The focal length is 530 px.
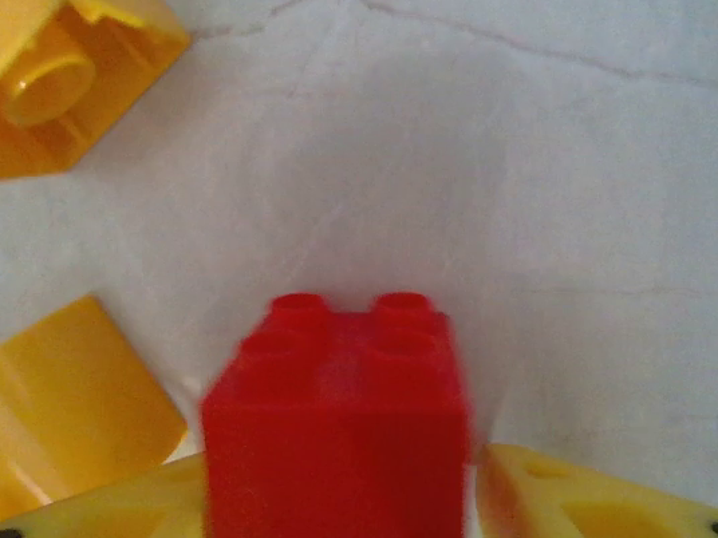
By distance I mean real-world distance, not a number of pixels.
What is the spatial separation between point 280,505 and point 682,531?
1.85 inches

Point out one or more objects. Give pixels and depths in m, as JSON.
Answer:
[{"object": "upright red brick", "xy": [332, 434], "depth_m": 0.058}]

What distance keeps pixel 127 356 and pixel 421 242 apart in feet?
0.18

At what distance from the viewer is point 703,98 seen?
0.249 feet

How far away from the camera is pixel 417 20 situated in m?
0.08

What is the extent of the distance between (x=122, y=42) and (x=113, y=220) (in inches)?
1.21

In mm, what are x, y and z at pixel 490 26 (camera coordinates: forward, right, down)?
(76, 19, -35)

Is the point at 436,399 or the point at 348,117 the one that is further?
the point at 348,117

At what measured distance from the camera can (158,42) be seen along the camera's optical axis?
0.07m

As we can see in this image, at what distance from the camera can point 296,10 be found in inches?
3.05

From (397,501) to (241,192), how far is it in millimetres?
52

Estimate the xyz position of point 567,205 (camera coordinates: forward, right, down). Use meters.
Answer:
(0.081, 0.032, -0.010)

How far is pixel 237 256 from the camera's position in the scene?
0.289 ft

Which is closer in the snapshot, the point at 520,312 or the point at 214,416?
the point at 214,416

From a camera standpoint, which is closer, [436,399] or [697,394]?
[436,399]

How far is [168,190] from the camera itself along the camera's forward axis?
3.40 inches

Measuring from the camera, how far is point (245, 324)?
0.09 meters

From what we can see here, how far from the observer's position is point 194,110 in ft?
0.27
